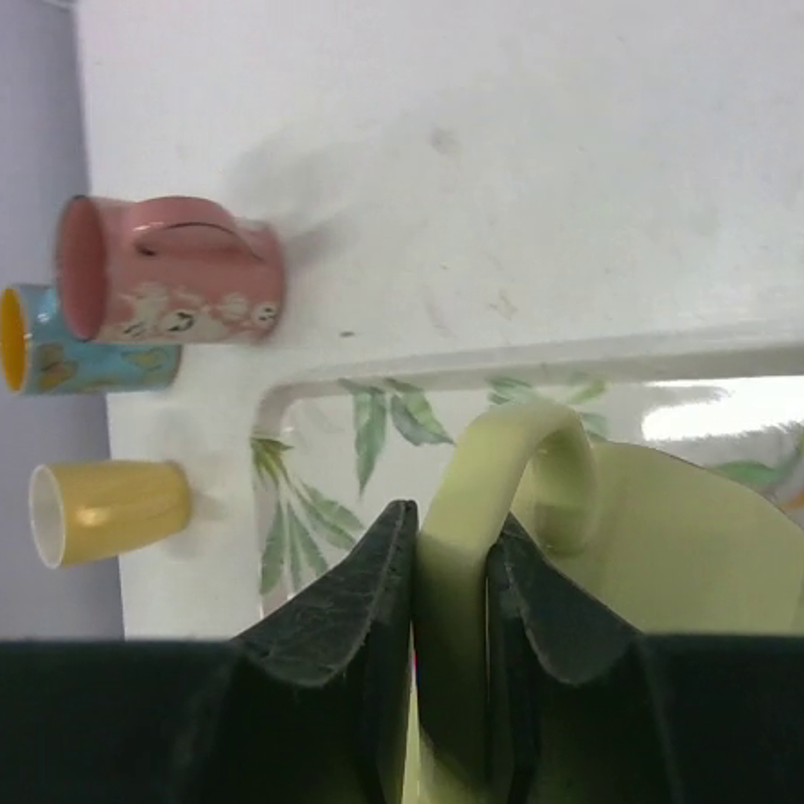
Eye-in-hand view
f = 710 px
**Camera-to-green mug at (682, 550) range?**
150 millimetres

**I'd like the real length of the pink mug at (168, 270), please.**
140 millimetres

